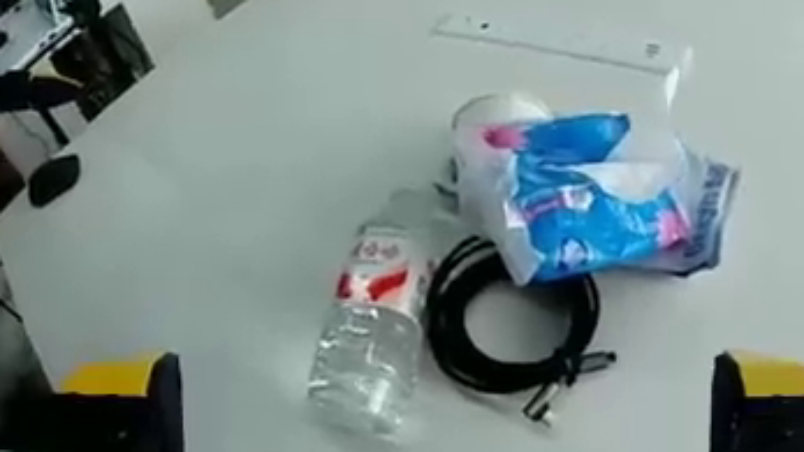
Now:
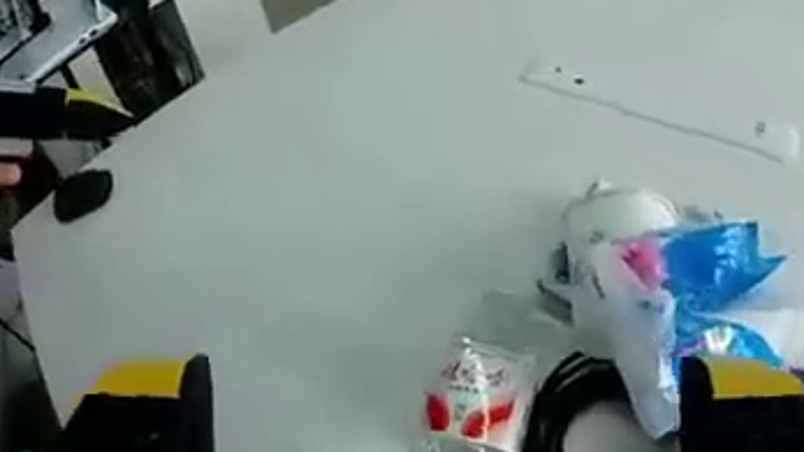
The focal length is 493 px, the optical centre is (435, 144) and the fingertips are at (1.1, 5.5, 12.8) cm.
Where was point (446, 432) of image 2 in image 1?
[350, 299]
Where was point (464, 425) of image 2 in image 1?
[365, 291]
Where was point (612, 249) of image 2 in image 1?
[474, 130]
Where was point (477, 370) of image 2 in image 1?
[376, 247]
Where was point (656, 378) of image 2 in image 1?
[506, 223]
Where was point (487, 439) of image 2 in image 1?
[385, 302]
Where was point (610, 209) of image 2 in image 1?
[483, 109]
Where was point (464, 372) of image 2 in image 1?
[365, 249]
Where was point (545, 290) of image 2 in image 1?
[441, 190]
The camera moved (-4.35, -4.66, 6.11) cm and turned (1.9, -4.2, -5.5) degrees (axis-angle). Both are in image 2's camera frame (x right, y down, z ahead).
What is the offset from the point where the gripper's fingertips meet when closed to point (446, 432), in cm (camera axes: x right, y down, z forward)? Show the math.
In image 1: (350, 299)
Lens distortion: too large to triangulate
Depth by eye ≈ 21.4 cm
Right of the camera ≈ 0.5 cm
Down from the camera ≈ 14.3 cm
From the fingertips = (right, down, depth) − fingertips = (0.5, 14.3, 21.4) − (1.1, 5.5, 12.8) = (-0.6, 8.8, 8.6) cm
Between the fingers? no
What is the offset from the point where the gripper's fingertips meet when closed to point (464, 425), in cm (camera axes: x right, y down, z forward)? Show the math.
In image 1: (365, 291)
Lens distortion: too large to triangulate
Depth by eye ≈ 21.4 cm
Right of the camera ≈ 1.4 cm
Down from the camera ≈ 13.8 cm
From the fingertips = (right, down, depth) − fingertips = (1.4, 13.8, 21.4) − (1.1, 5.5, 12.8) = (0.3, 8.3, 8.6) cm
Between the fingers? no
